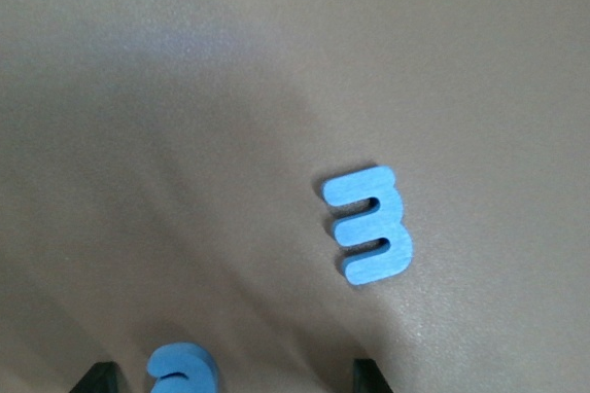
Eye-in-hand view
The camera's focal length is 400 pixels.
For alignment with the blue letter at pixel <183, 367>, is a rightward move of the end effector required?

No

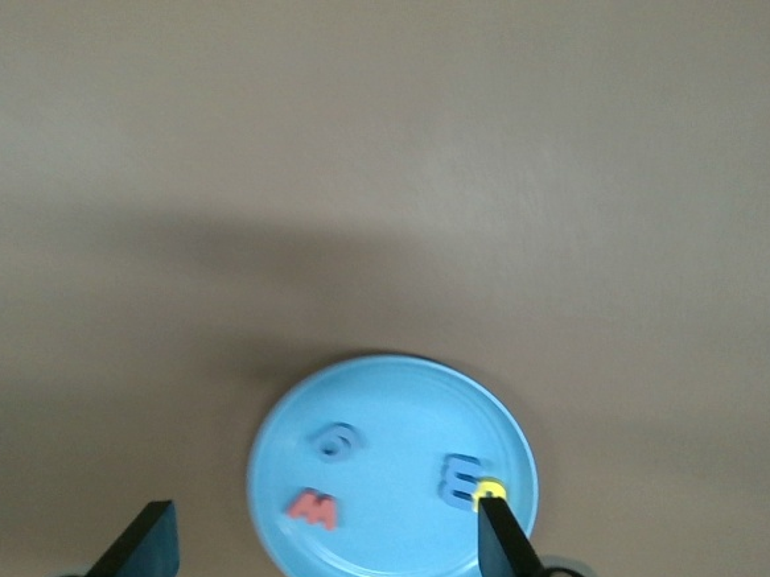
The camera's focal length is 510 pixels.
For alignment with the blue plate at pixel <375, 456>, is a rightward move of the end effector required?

Yes

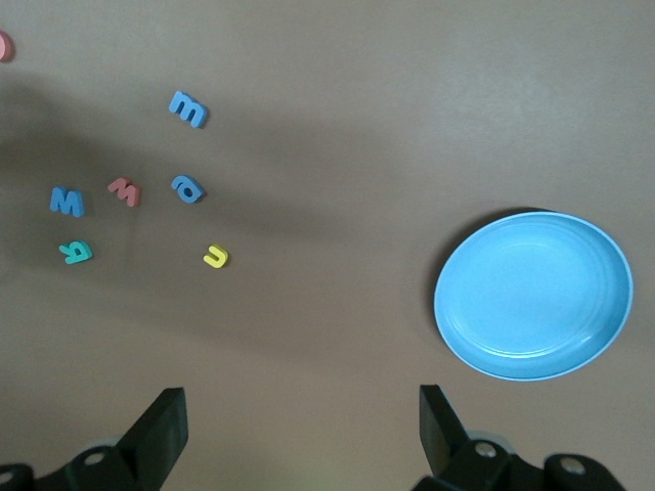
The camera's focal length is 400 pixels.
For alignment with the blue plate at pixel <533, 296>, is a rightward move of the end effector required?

Yes

